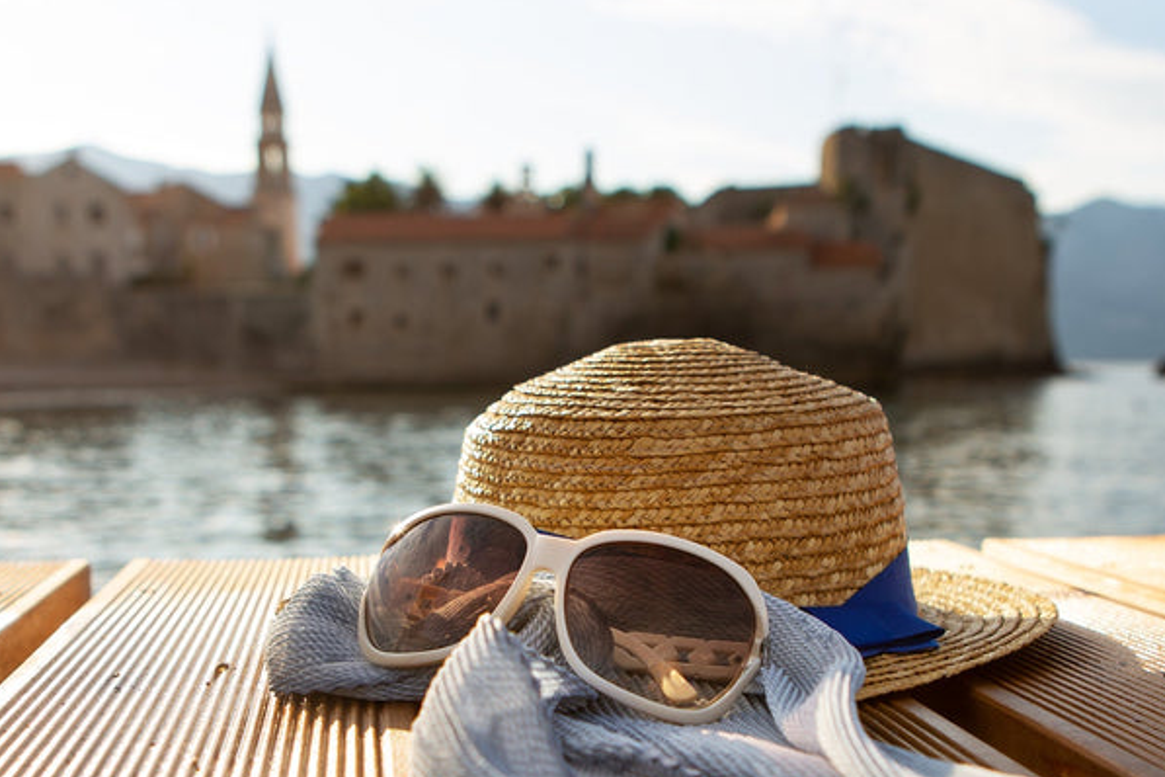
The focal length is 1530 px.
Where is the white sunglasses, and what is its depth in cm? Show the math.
Location: (600, 604)
Edge pixels: (377, 569), (763, 643)
Size in pixels = sqrt((763 - 377)^2 + (643 - 569)^2) = 393 px
Actual size ≈ 14.1 cm
Depth = focal length * actual size / size in pixels = 1530 * 14.1 / 393 = 54.9 cm
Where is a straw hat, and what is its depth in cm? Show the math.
Location: (736, 487)
Edge pixels: (504, 395), (1054, 615)
Size in pixels = sqrt((1054 - 504)^2 + (615 - 395)^2) = 592 px
Actual size ≈ 23.4 cm
Depth = focal length * actual size / size in pixels = 1530 * 23.4 / 592 = 60.5 cm
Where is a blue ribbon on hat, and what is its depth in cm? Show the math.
Location: (883, 615)
Edge pixels: (808, 612), (937, 625)
Size in pixels = sqrt((937 - 808)^2 + (625 - 612)^2) = 130 px
Actual size ≈ 5.1 cm
Depth = focal length * actual size / size in pixels = 1530 * 5.1 / 130 = 60.0 cm
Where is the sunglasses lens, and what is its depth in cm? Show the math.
Location: (658, 623)
Edge pixels: (568, 580), (746, 662)
Size in pixels = sqrt((746 - 568)^2 + (662 - 580)^2) = 196 px
Actual size ≈ 6.9 cm
Depth = focal length * actual size / size in pixels = 1530 * 6.9 / 196 = 53.9 cm
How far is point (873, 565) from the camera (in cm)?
61.3
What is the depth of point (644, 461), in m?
0.60
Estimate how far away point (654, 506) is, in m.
0.59
